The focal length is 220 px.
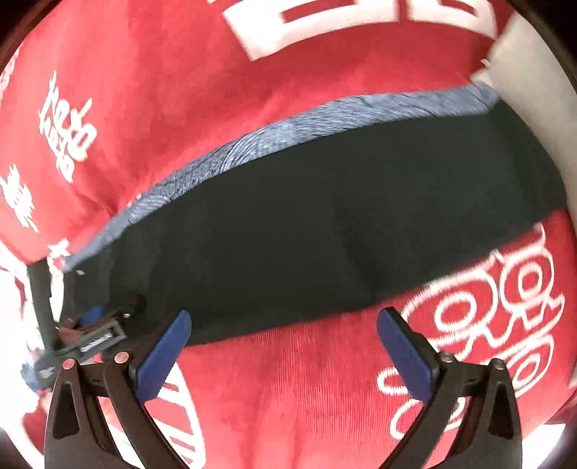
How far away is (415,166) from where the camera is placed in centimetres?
15.7

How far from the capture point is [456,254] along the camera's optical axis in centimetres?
13.6

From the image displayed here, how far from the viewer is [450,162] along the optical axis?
14.5 cm

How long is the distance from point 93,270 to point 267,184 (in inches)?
16.08

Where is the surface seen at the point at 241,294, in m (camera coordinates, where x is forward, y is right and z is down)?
(0.193, -0.039, 0.042)

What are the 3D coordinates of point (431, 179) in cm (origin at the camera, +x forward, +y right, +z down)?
(15.0, 12.3, -5.7)

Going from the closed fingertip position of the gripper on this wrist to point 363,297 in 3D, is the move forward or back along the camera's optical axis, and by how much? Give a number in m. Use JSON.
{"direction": "forward", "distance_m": 0.027}

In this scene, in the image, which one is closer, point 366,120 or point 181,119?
point 366,120

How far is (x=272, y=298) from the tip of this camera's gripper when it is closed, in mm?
54

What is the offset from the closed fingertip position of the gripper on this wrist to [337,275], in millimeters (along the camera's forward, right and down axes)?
(38, 39, -15)

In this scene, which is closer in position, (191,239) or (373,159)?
(373,159)

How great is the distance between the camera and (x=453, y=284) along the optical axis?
0.436 ft

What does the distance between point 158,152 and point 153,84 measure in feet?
0.41

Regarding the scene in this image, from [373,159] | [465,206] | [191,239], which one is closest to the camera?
[465,206]

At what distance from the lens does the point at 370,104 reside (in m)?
0.19

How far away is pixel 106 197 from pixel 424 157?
1.702 ft

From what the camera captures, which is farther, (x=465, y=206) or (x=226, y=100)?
(x=226, y=100)

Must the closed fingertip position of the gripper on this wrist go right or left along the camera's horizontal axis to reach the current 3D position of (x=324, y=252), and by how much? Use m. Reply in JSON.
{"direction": "right", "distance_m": 0.030}

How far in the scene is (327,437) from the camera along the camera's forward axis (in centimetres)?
13.5

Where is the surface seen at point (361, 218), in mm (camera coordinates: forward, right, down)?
(167, 60, -23)

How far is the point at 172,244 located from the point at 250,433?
0.22 metres

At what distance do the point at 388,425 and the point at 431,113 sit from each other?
11.60 inches

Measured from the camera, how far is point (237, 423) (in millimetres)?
162

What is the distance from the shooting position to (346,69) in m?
0.20

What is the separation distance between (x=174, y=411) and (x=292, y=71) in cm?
43.3

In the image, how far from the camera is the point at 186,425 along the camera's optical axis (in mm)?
182

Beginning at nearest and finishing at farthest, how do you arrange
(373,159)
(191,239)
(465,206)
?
(465,206)
(373,159)
(191,239)
